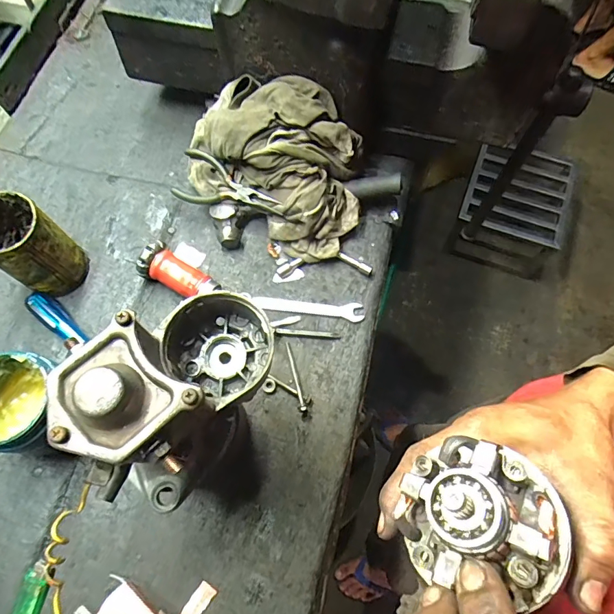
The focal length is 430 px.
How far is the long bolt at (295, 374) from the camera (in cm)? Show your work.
Edges: (288, 342), (304, 415)
Real size across the view ≈ 8.7 cm
Size in the image = sqrt((304 - 288)^2 + (415 - 342)^2) = 75 px
Distance = focal length * real size / size in the image = 430 * 8.7 / 75 = 49.9 cm
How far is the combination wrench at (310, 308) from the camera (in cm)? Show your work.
Edges: (252, 303), (365, 312)
Real size across the view ≈ 14.0 cm
Size in the image = sqrt((365 - 252)^2 + (312 - 303)^2) = 113 px
Distance = focal length * real size / size in the image = 430 * 14.0 / 113 = 53.3 cm
